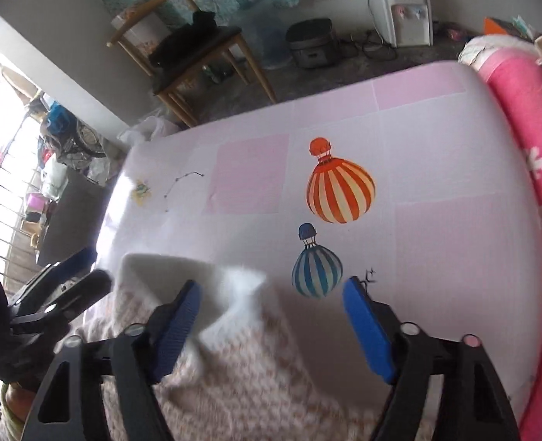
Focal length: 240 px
(1) In terms of distance from the camera, does the point at (228, 184) exceed the point at (196, 398)?
Solution: yes
(2) In terms of distance from the camera, does the point at (253, 356) exceed the point at (206, 93)?
Solution: no
(3) Please determine how far apart the point at (292, 121) and the point at (242, 157) are. No need to be exact. Spell it out.
Solution: seven centimetres
